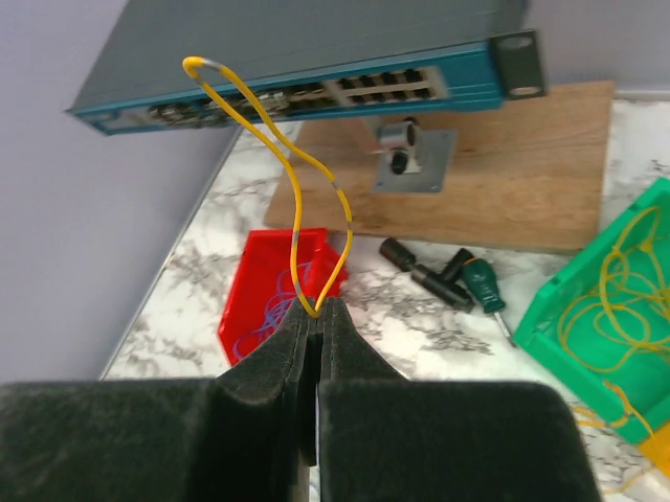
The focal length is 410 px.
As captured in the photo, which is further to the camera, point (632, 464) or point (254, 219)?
point (254, 219)

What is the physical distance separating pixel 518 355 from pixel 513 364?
0.01 meters

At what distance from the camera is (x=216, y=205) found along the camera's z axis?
72.4cm

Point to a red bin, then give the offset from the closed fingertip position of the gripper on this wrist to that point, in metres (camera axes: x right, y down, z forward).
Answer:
(252, 263), offset (-0.104, -0.007, 0.384)

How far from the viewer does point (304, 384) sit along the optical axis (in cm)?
7.8

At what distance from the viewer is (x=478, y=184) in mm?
491

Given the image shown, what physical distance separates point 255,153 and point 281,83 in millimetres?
505

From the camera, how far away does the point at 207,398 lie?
34 mm

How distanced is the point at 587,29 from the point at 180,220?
0.69 m

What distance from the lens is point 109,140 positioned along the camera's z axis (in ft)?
2.16

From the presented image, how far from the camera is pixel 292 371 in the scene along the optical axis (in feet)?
0.27

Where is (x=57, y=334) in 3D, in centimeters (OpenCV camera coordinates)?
(-45.1, 13.0, 65.3)

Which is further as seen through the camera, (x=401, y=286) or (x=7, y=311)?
(x=7, y=311)

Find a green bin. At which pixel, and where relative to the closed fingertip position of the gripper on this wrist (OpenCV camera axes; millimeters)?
[544, 325], offset (204, 50, 240)

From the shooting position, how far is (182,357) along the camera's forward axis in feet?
1.99

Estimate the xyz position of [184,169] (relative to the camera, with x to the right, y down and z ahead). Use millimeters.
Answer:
(-289, -158, 774)

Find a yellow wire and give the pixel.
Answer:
(298, 214)

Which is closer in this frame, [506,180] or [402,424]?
[402,424]

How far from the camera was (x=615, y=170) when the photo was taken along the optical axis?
437 mm

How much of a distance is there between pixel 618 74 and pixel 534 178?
15.7 centimetres
